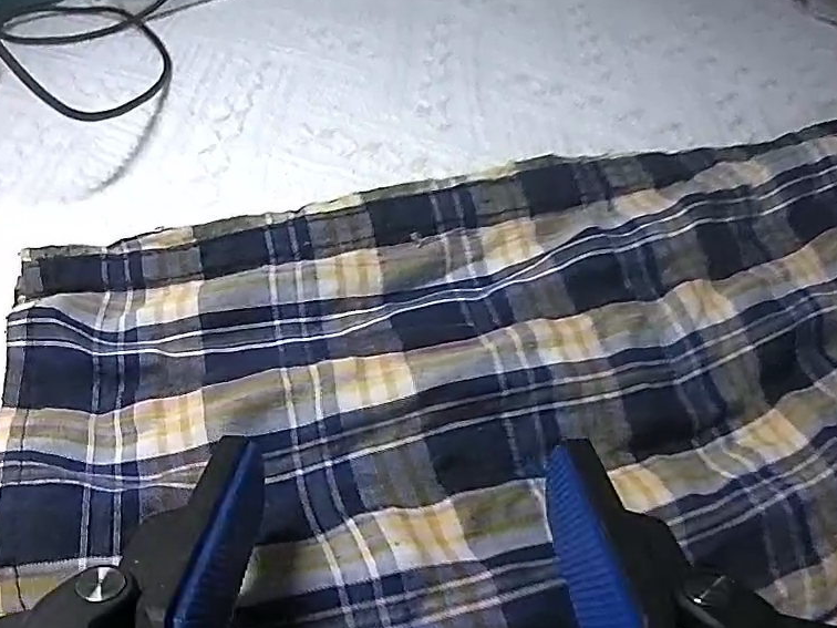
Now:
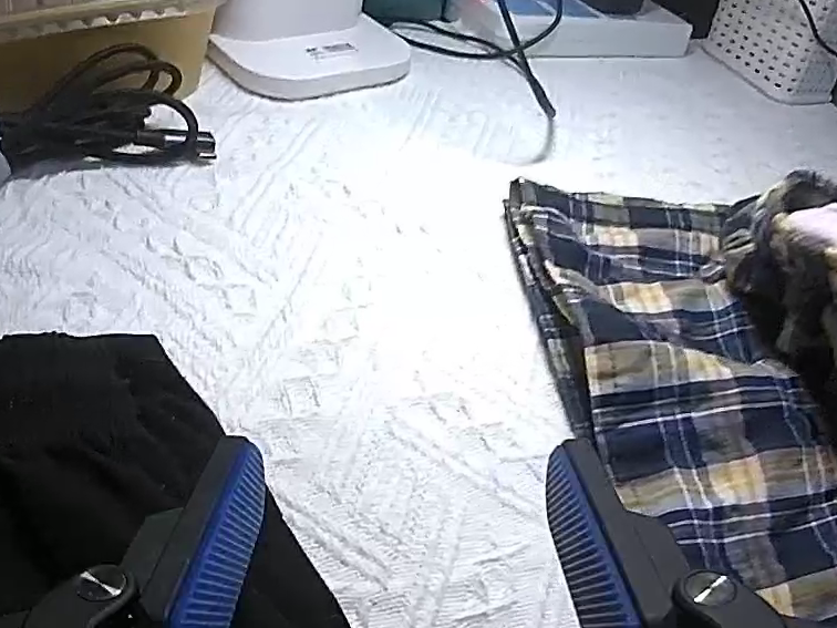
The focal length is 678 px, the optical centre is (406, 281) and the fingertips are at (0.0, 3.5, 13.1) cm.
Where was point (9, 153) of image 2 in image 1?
out of view
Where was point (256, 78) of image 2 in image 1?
out of view
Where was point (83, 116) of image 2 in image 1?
out of view
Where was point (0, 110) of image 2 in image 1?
out of view
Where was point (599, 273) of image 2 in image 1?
[117, 387]
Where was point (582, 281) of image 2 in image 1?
[59, 429]
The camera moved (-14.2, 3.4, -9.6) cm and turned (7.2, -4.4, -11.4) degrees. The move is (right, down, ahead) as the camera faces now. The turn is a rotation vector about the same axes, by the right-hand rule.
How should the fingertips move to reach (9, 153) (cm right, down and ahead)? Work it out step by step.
Same point in image 1: out of view, so can't triangulate
Depth by eye ≈ 22.1 cm
Right of the camera ≈ -15.0 cm
Down from the camera ≈ -4.8 cm
Offset = (right, down, depth) − fingertips = (-15.0, -4.8, 22.1) − (0.0, 3.5, 13.1) = (-15.0, -8.3, 9.0) cm
If I closed now, would that point be between the fingertips? no
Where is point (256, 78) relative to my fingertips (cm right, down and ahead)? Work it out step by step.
Same point in image 1: out of view, so can't triangulate
Depth by eye ≈ 30.9 cm
Right of the camera ≈ -7.2 cm
Down from the camera ≈ -9.7 cm
Offset = (right, down, depth) − fingertips = (-7.2, -9.7, 30.9) − (0.0, 3.5, 13.1) = (-7.2, -13.2, 17.8) cm
If I closed now, would that point be between the fingertips? no
